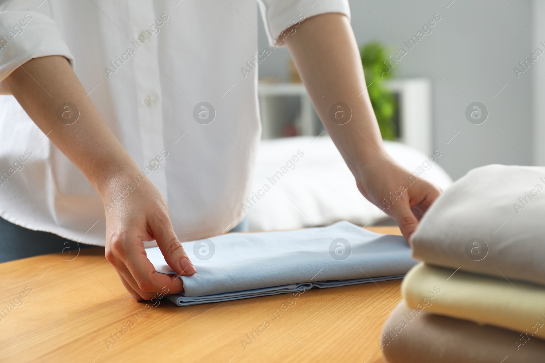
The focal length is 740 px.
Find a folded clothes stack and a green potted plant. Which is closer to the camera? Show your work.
Folded clothes stack: at (287, 263), depth ≈ 98.8 cm
Green potted plant: at (377, 87), depth ≈ 326.9 cm
Compare the depths: 98.8 < 326.9
Answer: folded clothes stack
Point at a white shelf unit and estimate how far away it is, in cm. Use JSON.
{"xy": [313, 127], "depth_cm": 367.6}
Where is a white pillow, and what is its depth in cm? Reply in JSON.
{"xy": [319, 185], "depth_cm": 200.4}
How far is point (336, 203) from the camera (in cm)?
193.3
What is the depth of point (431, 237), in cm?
80.8
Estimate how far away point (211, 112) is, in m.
1.232
